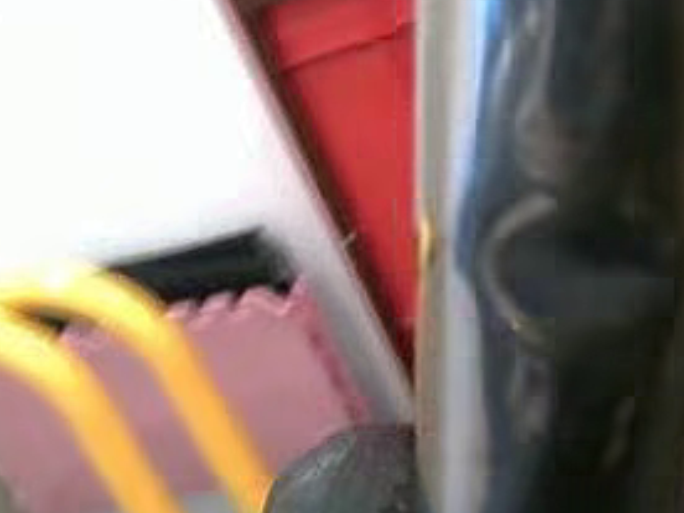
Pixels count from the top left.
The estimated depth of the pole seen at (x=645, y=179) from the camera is 2.7 inches.
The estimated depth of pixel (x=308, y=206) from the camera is 42.4 inches.
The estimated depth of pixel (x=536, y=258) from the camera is 2.9 inches.
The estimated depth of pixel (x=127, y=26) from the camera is 41.7 inches.
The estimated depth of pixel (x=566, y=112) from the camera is 2.7 inches.
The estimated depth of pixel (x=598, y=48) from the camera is 2.6 inches.
